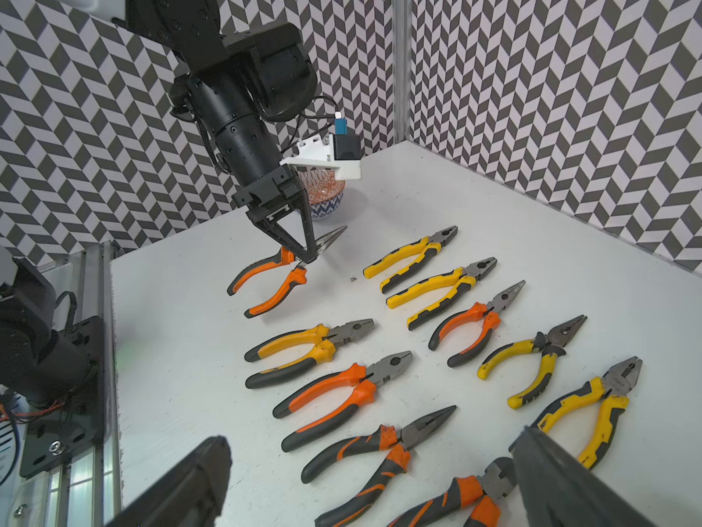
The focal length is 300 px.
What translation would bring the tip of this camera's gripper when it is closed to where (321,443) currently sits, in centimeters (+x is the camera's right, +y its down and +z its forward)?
(-3.0, 11.4, 19.4)

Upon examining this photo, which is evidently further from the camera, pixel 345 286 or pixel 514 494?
pixel 345 286

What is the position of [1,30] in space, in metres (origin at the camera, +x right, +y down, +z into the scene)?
(-0.473, -0.292, 0.413)

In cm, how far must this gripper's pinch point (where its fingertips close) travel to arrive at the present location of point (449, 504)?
21.0

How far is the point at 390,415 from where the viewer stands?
0.980ft

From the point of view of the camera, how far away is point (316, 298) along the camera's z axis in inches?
16.56

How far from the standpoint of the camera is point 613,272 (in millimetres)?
423

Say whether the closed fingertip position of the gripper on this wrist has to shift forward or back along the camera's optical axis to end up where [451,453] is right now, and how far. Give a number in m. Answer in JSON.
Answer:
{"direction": "forward", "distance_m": 0.178}

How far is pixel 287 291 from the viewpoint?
15.31 inches

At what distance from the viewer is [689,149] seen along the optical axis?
14.68 inches

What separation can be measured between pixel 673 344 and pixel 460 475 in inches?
11.74

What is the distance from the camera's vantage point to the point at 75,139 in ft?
1.623

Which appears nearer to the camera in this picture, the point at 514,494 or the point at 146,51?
the point at 514,494

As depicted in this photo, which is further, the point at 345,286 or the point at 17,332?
the point at 345,286

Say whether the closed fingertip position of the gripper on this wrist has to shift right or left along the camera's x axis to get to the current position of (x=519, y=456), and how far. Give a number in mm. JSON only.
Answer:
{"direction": "right", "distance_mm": 47}

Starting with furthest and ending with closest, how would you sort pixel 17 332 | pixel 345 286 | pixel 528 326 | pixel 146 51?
pixel 146 51 > pixel 345 286 > pixel 528 326 > pixel 17 332

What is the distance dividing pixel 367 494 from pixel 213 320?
0.286 m

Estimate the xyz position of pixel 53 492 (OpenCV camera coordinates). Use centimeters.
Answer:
(-29.0, 20.6, 27.7)

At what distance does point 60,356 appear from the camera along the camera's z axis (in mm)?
321

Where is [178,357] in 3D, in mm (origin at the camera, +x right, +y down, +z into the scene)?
(-220, 113, 371)

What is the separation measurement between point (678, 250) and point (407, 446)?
1.514 feet

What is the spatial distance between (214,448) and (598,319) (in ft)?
1.467

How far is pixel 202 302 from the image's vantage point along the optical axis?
43.6 centimetres

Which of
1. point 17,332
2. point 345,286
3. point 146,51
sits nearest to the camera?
point 17,332

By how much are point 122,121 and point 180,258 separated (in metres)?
0.234

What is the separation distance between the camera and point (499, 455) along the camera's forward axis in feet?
0.875

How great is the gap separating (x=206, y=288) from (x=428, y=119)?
61.8cm
